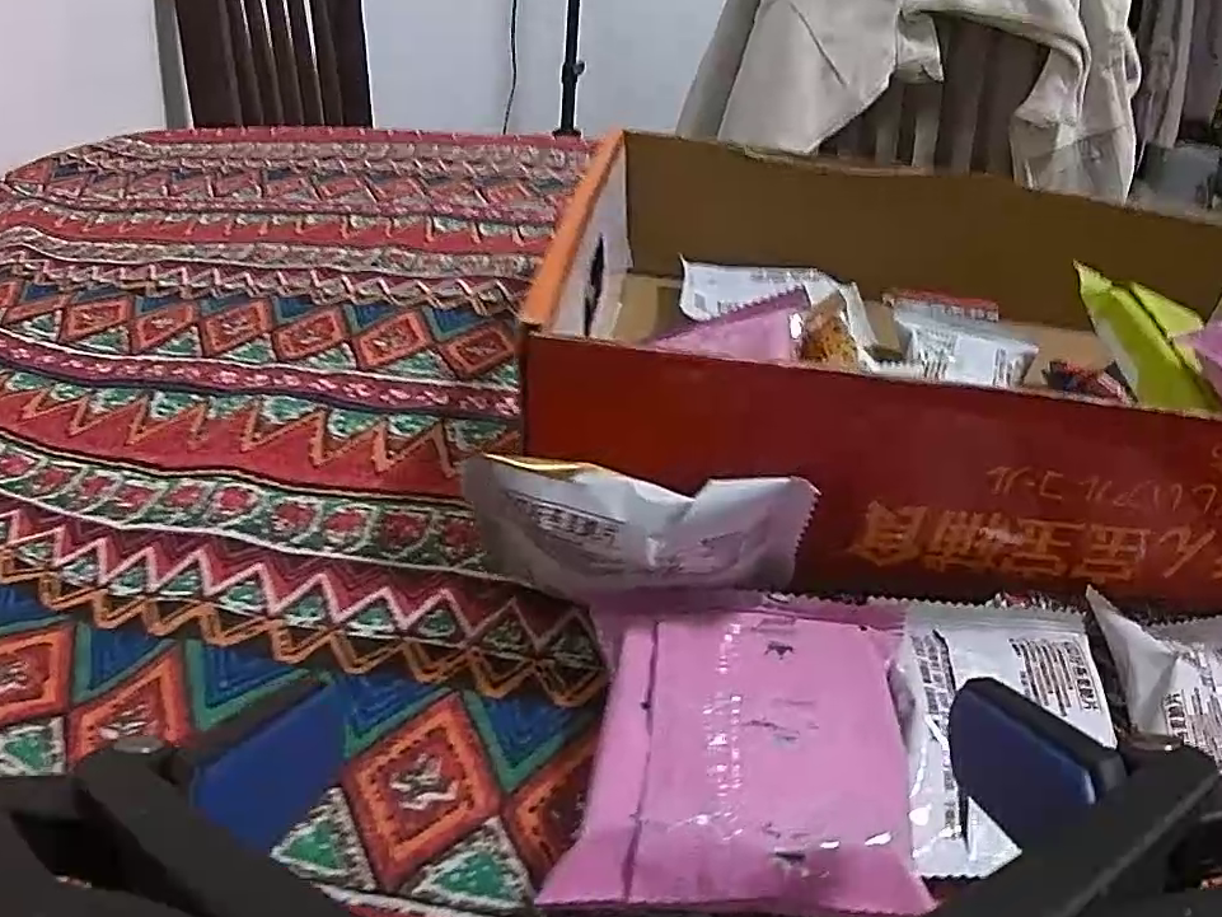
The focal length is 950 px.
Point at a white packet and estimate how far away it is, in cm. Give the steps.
Pixel: (561, 527)
Opposite edges: (478, 523), (797, 546)
Span in the image = √((797 - 478)² + (546 - 523)²) = 320 px
Actual span ≈ 7.3 cm
Distance = focal length × actual span / span in the image = 950 × 7.3 / 320 = 21.7 cm
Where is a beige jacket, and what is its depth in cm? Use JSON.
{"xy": [829, 10], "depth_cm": 106.5}
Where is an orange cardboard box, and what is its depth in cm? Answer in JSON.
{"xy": [949, 492], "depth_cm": 23.2}
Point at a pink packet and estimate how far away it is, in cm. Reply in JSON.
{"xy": [752, 780], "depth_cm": 17.5}
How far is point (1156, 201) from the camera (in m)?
3.176
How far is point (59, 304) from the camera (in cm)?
37.5
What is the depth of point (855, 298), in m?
0.407
